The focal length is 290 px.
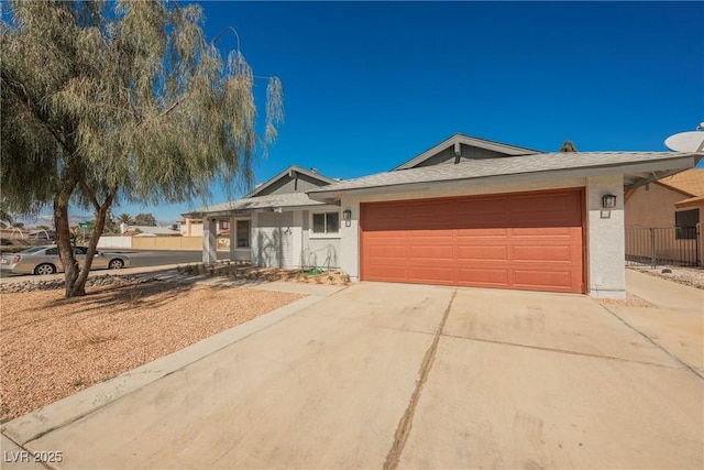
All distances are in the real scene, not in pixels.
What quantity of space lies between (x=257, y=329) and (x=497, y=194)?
616 centimetres

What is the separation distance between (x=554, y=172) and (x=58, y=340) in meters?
9.27

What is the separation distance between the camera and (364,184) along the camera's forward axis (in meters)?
8.45

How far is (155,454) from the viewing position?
2.10 m

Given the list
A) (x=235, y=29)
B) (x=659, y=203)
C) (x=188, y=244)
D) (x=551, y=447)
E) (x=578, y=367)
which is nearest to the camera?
(x=551, y=447)

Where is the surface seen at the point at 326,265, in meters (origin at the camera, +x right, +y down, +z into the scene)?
(-1.05, 1.25, 11.88)

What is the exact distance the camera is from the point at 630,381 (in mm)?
2947

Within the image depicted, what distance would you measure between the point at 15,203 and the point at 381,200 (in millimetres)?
8705

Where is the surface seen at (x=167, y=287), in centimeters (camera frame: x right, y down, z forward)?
(-548, 157, 869)

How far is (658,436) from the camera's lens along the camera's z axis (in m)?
2.20

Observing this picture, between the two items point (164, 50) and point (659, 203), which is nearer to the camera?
point (164, 50)

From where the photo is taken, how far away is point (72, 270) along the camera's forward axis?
23.5 ft

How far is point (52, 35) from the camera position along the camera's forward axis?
5340 mm

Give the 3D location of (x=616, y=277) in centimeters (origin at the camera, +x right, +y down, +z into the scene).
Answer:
(554, 90, 612)

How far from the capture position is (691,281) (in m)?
8.33

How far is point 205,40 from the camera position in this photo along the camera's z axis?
6.49 m

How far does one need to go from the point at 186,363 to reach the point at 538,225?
7.40 m

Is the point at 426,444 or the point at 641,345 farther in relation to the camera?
the point at 641,345

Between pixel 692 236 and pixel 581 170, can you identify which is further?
pixel 692 236

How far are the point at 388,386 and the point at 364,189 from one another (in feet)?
19.5

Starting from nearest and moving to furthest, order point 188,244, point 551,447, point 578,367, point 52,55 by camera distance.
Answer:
1. point 551,447
2. point 578,367
3. point 52,55
4. point 188,244

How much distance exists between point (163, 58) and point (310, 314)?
6.05m

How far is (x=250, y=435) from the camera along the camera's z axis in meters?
2.27
